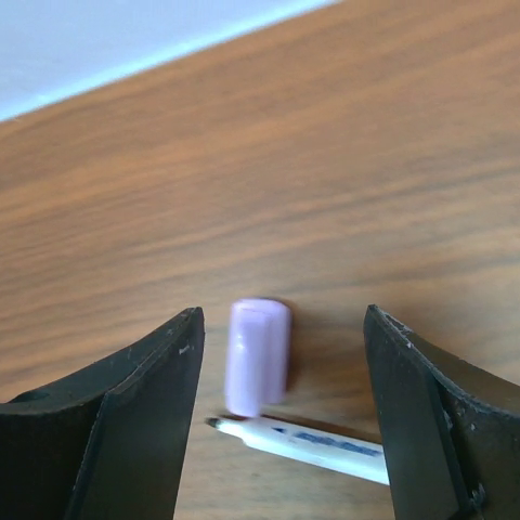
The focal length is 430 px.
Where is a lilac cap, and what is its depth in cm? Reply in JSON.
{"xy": [259, 322], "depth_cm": 16.5}
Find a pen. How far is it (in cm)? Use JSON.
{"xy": [355, 457], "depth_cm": 15.8}
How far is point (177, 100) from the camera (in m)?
0.208
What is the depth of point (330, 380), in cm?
17.1
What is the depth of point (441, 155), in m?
0.168
